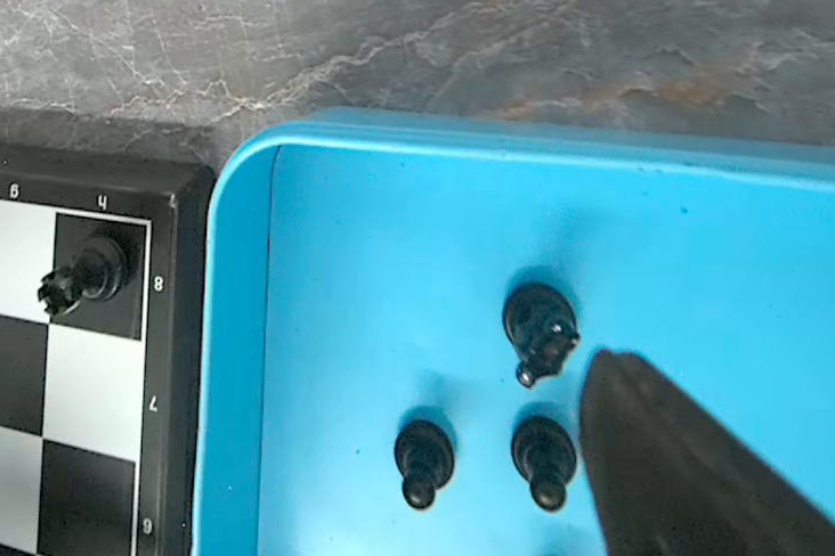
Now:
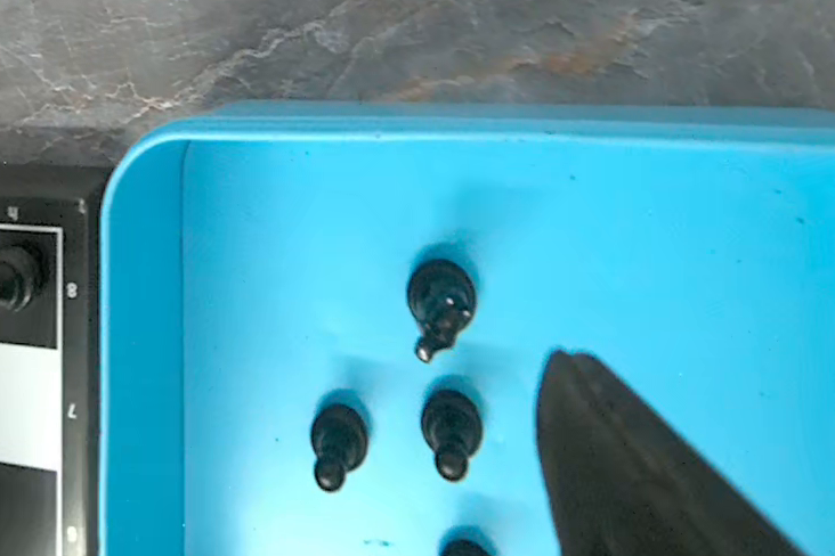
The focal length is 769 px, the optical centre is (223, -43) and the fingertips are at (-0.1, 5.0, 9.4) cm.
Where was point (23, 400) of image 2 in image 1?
[104, 389]
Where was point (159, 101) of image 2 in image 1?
[251, 102]
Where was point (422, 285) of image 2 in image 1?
[522, 308]
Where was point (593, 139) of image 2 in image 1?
[711, 172]
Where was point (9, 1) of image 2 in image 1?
out of view
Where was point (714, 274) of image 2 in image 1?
out of view
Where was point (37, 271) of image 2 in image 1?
[124, 262]
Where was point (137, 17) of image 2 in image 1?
[232, 16]
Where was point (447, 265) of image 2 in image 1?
[546, 290]
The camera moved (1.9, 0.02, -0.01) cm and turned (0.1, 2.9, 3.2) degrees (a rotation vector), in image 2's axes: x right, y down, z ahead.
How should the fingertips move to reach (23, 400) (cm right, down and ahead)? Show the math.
Match in image 1: (104, 389)
Lens distortion: small
Corrected for the turn = (104, 389) rotated by (-0.1, -2.9, -3.2) degrees = (88, 402)
Shift in x = 88 - 23 = 65 px
Pixels from centre = 88 - 223 = -135 px
Depth = (focal length * move right - pixels from centre * move ahead) / shift = (769 * 1.9 - (-135) * (-0.01)) / 65 = (1461.1 - 1.35) / 65 = 1459.75 / 65 = 22.5 cm
Right of the camera ~ -5.9 cm
Down from the camera ~ 12.2 cm
Offset = (right, down, depth) - fingertips = (-5.9, 12.2, 22.5) - (-0.1, 5.0, 9.4) = (-5.8, 7.2, 13.1) cm
Between the fingers? no
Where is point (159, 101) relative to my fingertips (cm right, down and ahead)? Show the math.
Match in image 1: (251, 102)
Lens distortion: small
Corrected for the turn = (251, 102) rotated by (-0.1, -2.9, -3.2) degrees = (220, 103)
Shift in x = 220 - 159 = 61 px
Pixels from centre = 220 - 223 = -3 px
Depth = (focal length * move right - pixels from centre * move ahead) / shift = (769 * 1.9 - (-3) * (-0.01)) / 61 = (1461.1 - 0.03) / 61 = 1461.07 / 61 = 24.0 cm
Right of the camera ~ -2.0 cm
Down from the camera ~ 4.2 cm
Offset = (right, down, depth) - fingertips = (-2.0, 4.2, 24.0) - (-0.1, 5.0, 9.4) = (-1.9, -0.8, 14.6) cm
Between the fingers? no
